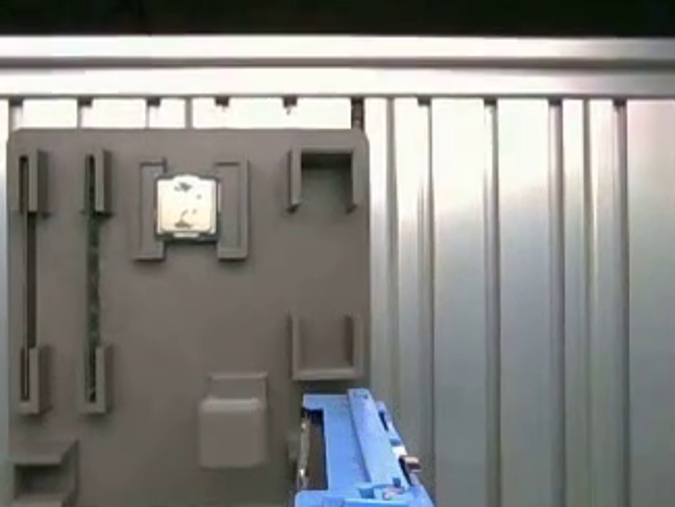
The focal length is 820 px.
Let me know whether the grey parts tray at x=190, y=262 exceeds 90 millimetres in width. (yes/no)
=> Yes
